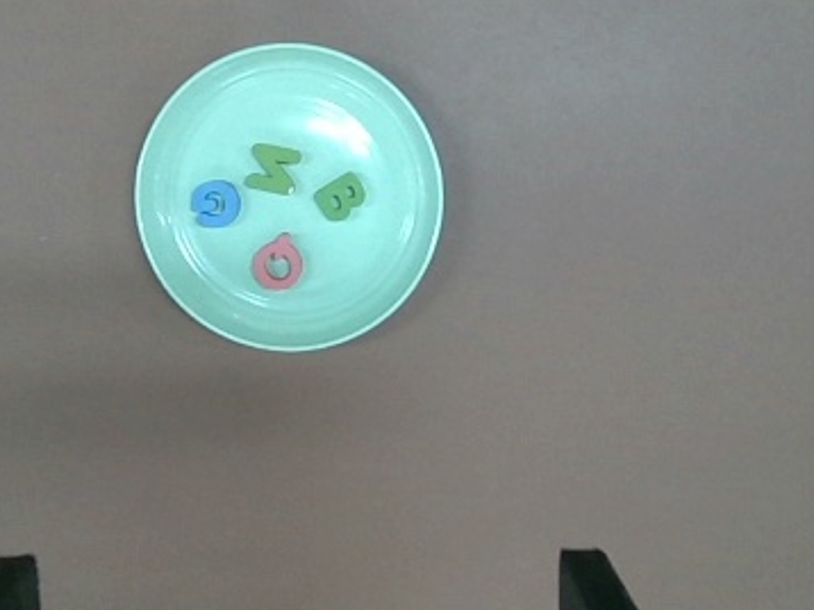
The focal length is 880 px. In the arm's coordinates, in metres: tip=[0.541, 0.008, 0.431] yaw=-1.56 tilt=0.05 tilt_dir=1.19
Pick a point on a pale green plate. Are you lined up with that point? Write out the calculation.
Pale green plate: at (376, 278)
Spot straight below the gripper: (362, 273)
Error right in the image ≈ 0.009 m
Error up in the image ≈ -0.003 m
Image right, in the arm's axes = (cos(yaw), sin(yaw)) = (cos(-1.56), sin(-1.56)) = (0.011, -1.000)
Image up, in the arm's axes = (-sin(yaw), cos(yaw)) = (1.000, 0.011)
Move = error right × image right + error up × image up = 0.009 × (0.011, -1.000) + (-0.003) × (1.000, 0.011) = (-0.003, -0.009) m
Goal = tip + move = (0.541, 0.008) + (-0.003, -0.009) = (0.538, -0.001) m
Distance to move = √((-0.003)² + (-0.009)²) = 0.009 m
Lined up (within 0.02 m)? 0.009 < 0.02, so yes
